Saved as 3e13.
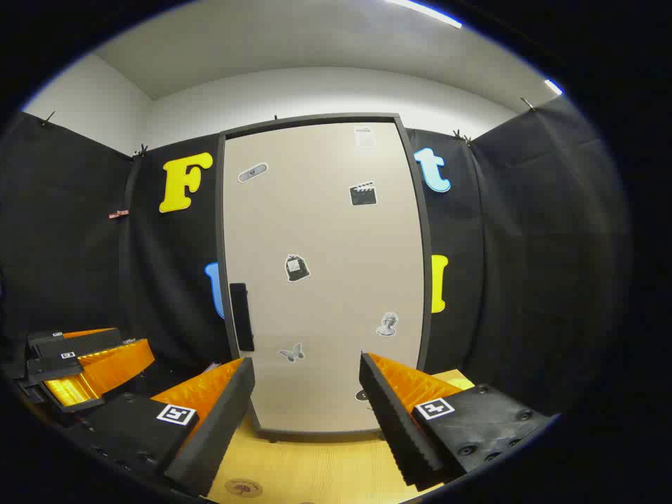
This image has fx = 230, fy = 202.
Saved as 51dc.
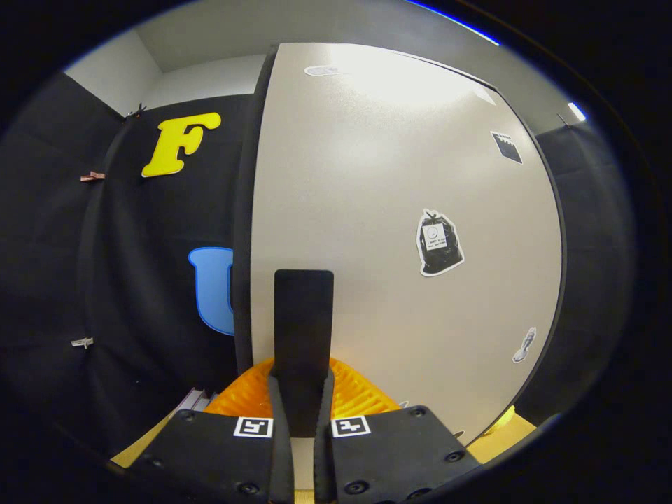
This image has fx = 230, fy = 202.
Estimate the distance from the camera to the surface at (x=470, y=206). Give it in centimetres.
15.9 centimetres.
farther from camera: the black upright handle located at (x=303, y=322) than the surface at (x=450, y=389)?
No.
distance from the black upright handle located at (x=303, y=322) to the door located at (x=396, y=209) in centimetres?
10.4 centimetres.
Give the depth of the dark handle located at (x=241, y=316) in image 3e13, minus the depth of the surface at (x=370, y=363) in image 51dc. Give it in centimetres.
20.3 centimetres.
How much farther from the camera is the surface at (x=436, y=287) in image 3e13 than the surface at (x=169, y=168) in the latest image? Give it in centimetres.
37.5 centimetres.
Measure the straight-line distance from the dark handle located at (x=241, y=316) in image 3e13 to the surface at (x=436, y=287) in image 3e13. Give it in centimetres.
83.7 centimetres.
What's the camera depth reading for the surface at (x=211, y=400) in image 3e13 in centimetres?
7.1 centimetres.
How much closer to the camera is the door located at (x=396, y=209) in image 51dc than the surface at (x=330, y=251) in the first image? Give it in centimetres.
21.8 centimetres.
